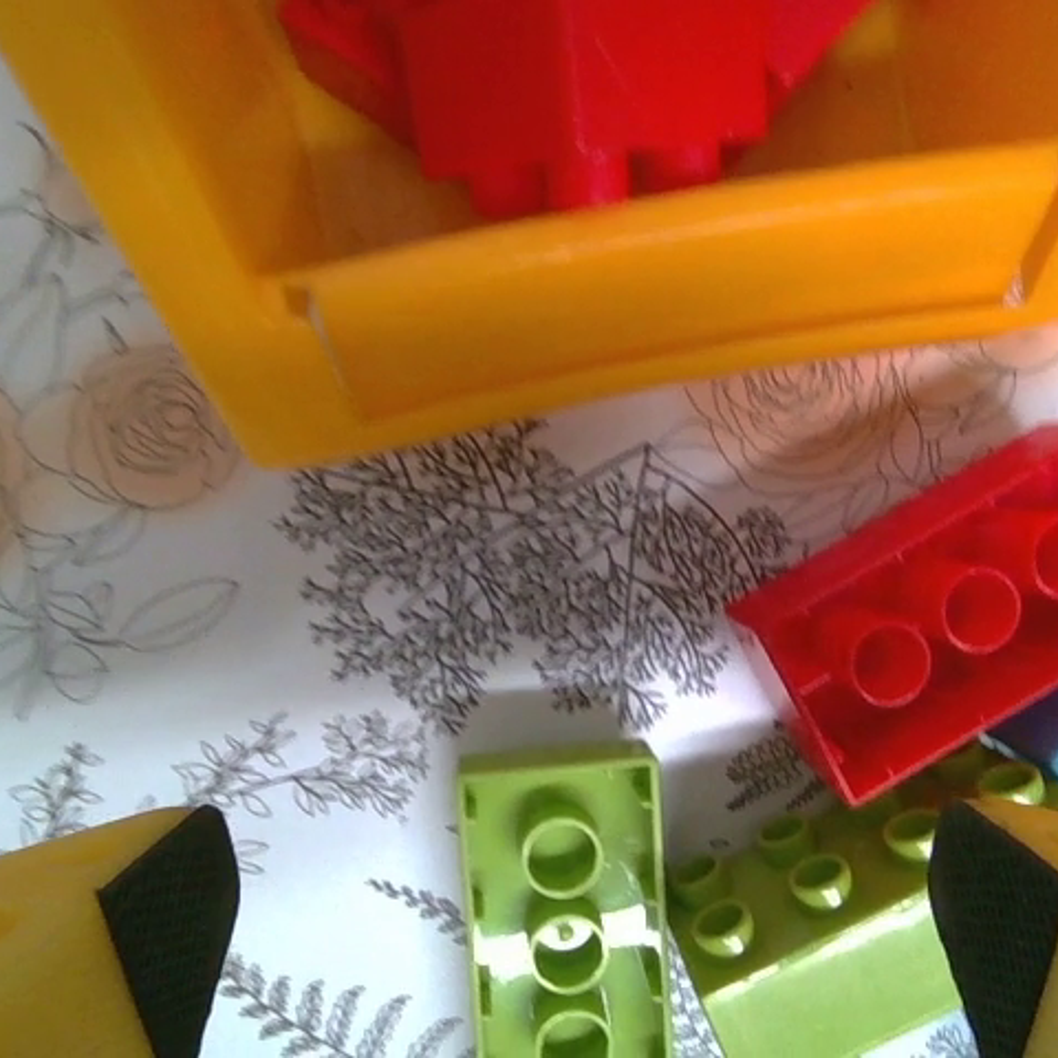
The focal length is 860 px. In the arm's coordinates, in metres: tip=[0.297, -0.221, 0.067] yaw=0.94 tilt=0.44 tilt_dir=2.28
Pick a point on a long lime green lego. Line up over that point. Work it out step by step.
Long lime green lego: pixel (560, 825)
Where the gripper would land: (546, 724)
Error right in the picture: about 0.001 m
Error up in the picture: about -0.013 m
Picture right, in the arm's axes = (cos(yaw), sin(yaw)) = (cos(0.94), sin(0.94)) = (0.590, 0.808)
Picture up, in the arm's axes = (-sin(yaw), cos(yaw)) = (-0.808, 0.590)
Move = error right * picture right + error up * picture up = 0.001 * (0.590, 0.808) + (-0.013) * (-0.808, 0.590) = (0.011, -0.007) m
Target = tip + move = (0.297, -0.221) + (0.011, -0.007) = (0.308, -0.228) m
Distance to move = sqrt(0.011^2 + (-0.007)^2) = 0.013 m
Lined up before the move (within 0.02 m)? 0.013 < 0.02, so yes
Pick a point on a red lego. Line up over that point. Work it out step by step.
Red lego: pixel (922, 629)
Where the gripper would land: (546, 724)
Error right in the picture: about 0.056 m
Error up in the picture: about 0.017 m
Picture right, in the arm's axes = (cos(yaw), sin(yaw)) = (cos(0.94), sin(0.94)) = (0.590, 0.808)
Picture up, in the arm's axes = (-sin(yaw), cos(yaw)) = (-0.808, 0.590)
Move = error right * picture right + error up * picture up = 0.056 * (0.590, 0.808) + 0.017 * (-0.808, 0.590) = (0.019, 0.055) m
Target = tip + move = (0.297, -0.221) + (0.019, 0.055) = (0.316, -0.166) m
Distance to move = sqrt(0.019^2 + 0.055^2) = 0.058 m
Lined up before the move (within 0.02 m)? 0.058 >= 0.02, so no
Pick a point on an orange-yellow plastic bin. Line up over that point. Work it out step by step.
Orange-yellow plastic bin: pixel (986, 166)
Where the gripper would land: (546, 724)
Error right in the picture: about 0.050 m
Error up in the picture: about 0.075 m
Picture right, in the arm's axes = (cos(yaw), sin(yaw)) = (cos(0.94), sin(0.94)) = (0.590, 0.808)
Picture up, in the arm's axes = (-sin(yaw), cos(yaw)) = (-0.808, 0.590)
Move = error right * picture right + error up * picture up = 0.050 * (0.590, 0.808) + 0.075 * (-0.808, 0.590) = (-0.031, 0.085) m
Target = tip + move = (0.297, -0.221) + (-0.031, 0.085) = (0.266, -0.136) m
Distance to move = sqrt((-0.031)^2 + 0.085^2) = 0.090 m
Lined up before the move (within 0.02 m)? 0.090 >= 0.02, so no
